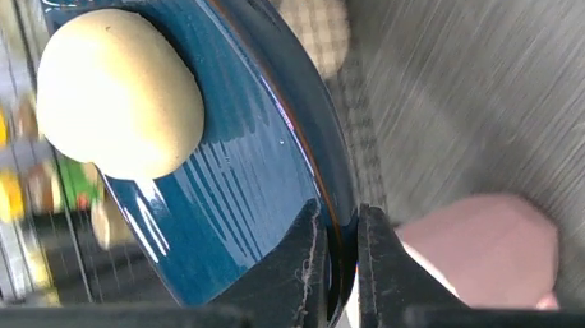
The bun measures 5 cm across.
The plate at (234, 164) and the bun at (118, 96) sit about 4 cm from each other.
